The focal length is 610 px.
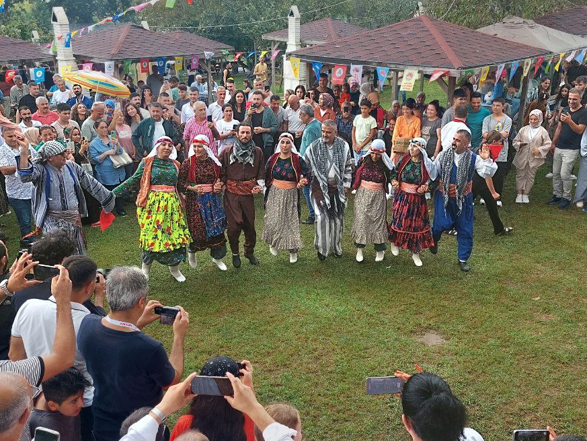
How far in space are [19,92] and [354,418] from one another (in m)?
14.0

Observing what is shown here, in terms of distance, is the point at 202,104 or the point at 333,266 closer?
the point at 333,266

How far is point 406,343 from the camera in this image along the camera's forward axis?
5.65 metres

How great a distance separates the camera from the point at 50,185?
6061mm

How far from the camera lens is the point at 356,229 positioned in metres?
7.49

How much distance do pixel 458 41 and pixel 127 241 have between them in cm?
606

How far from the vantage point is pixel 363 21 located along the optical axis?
103 ft

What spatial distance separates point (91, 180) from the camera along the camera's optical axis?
247 inches

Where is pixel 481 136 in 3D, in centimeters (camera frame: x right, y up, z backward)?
(297, 132, -954)

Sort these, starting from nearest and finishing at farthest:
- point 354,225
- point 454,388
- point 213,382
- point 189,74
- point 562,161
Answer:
point 213,382
point 454,388
point 354,225
point 562,161
point 189,74

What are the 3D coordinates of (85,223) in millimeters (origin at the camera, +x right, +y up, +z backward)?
(-2563, -43, -7676)

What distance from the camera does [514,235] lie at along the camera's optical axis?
27.5 ft

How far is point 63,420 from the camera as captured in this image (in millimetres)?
3191

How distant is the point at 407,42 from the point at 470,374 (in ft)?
21.3

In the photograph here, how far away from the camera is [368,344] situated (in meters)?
5.64

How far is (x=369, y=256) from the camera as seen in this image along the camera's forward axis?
7851mm

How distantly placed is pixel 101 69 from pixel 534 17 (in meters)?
11.9

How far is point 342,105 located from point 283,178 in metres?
4.07

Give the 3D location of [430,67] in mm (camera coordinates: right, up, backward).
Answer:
(2045, 2272, -9063)

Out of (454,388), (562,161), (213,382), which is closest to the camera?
(213,382)

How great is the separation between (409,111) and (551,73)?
7097 millimetres

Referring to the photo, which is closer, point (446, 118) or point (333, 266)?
point (333, 266)

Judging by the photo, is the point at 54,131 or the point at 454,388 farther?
the point at 54,131
